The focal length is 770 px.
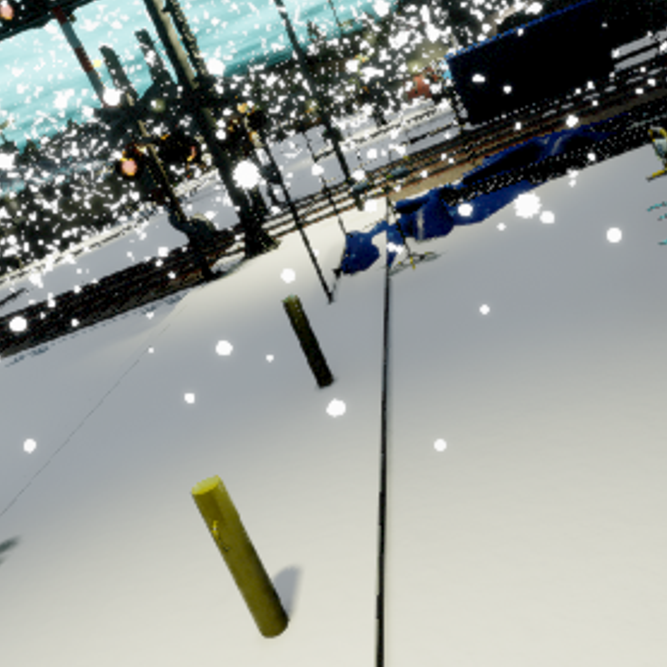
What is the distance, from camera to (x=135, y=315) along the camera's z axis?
21.3 meters

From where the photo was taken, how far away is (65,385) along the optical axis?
1661 centimetres

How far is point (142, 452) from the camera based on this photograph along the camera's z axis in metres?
9.94

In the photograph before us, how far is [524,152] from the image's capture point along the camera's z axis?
702 inches

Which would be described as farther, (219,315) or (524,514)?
(219,315)

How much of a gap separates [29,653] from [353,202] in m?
17.1

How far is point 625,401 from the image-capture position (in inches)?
259

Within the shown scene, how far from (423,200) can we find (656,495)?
12055 mm

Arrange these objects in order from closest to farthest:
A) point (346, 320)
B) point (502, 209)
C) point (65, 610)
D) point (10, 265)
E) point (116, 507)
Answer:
point (65, 610), point (116, 507), point (346, 320), point (502, 209), point (10, 265)

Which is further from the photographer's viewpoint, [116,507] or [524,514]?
[116,507]

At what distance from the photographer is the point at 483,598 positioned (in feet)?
16.7

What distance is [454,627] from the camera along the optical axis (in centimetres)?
498

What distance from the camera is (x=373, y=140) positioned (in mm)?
47406

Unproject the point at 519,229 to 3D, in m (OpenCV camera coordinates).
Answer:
(3.30, -1.88, 13.27)

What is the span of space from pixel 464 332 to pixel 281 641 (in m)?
5.24

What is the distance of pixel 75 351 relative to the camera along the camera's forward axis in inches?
779

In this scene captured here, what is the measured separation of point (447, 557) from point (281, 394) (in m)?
4.50

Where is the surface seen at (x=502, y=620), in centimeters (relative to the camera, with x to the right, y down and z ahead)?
(106, 175, 486)

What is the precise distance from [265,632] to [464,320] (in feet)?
18.5

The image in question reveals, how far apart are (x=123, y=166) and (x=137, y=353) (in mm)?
6164

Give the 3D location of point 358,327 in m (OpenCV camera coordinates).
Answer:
(0.39, -0.13, 11.17)

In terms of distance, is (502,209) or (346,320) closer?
(346,320)

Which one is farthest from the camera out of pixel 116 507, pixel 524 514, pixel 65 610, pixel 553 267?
pixel 553 267
